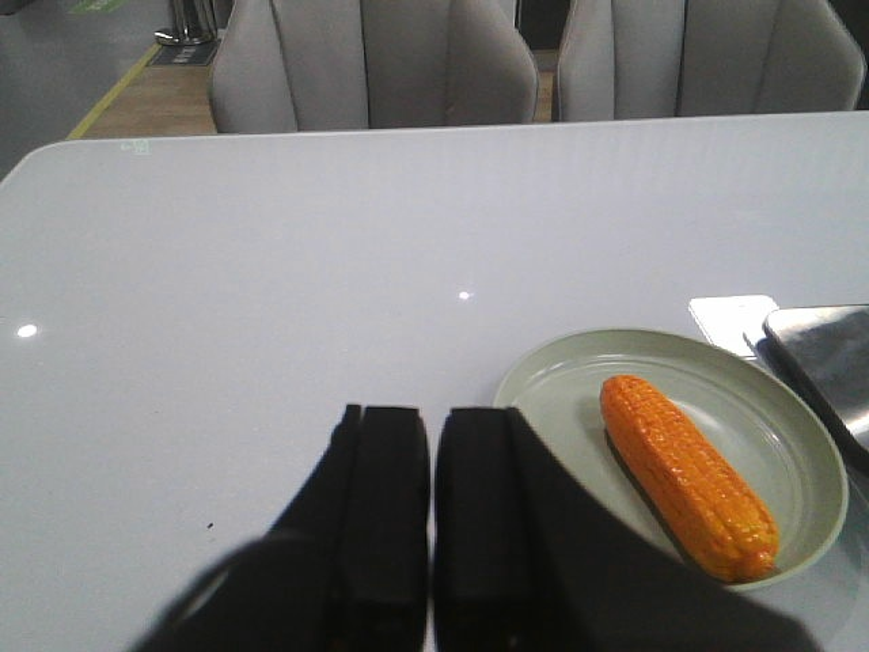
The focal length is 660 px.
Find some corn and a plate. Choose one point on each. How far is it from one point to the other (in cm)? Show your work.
Corn: at (708, 505), depth ≈ 33.6 cm
Plate: at (774, 440), depth ≈ 41.4 cm
Gap in the image plane ≈ 7.5 cm
Depth gap = 41.4 - 33.6 = 7.8 cm
Distance = sqrt(gap in the image plane^2 + depth gap^2) = sqrt(7.5^2 + 7.8^2) = 10.8 cm
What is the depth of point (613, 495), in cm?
38.6
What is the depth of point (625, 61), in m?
1.11
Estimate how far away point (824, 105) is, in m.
1.06
